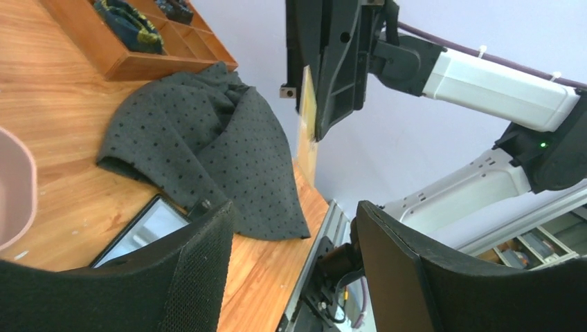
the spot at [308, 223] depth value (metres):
0.60
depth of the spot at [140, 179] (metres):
0.32
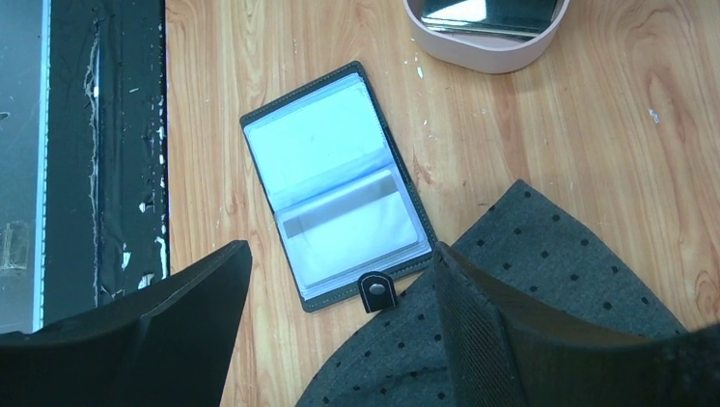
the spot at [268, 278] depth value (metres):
0.30
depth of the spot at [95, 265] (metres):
0.34
